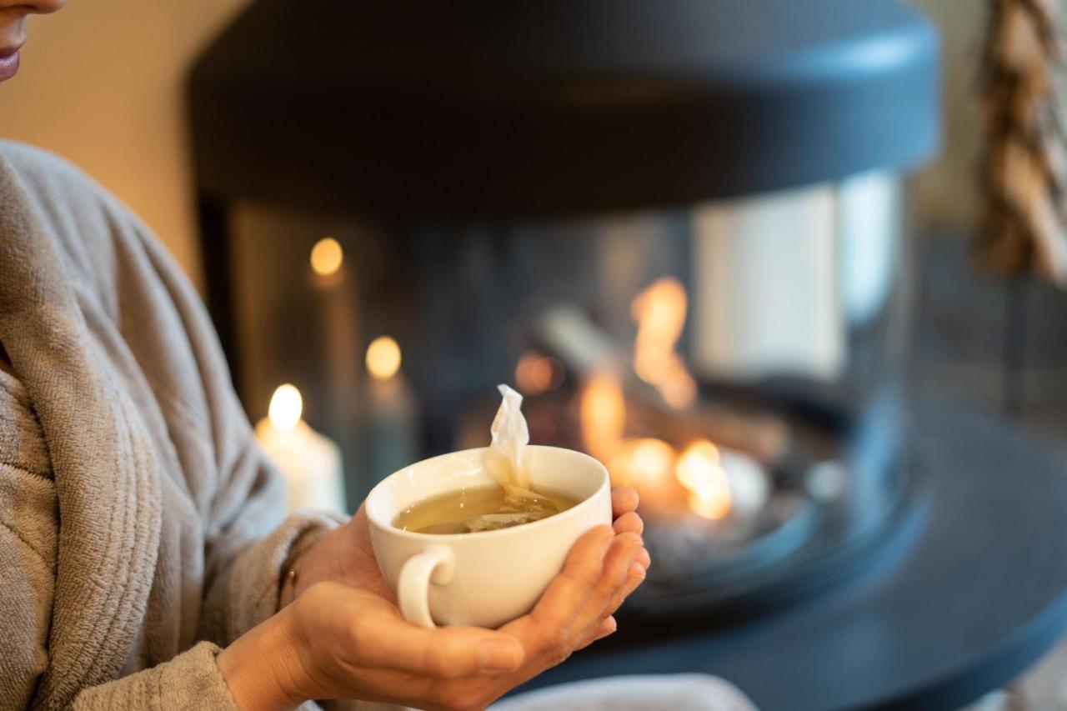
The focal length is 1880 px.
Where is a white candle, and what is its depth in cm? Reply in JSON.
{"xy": [302, 453], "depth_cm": 137.2}
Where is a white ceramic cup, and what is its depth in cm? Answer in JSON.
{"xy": [487, 554], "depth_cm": 74.8}
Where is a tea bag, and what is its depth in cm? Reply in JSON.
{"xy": [511, 470], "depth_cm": 82.5}
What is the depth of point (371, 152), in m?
1.372
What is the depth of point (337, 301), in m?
1.690
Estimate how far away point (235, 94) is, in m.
1.416
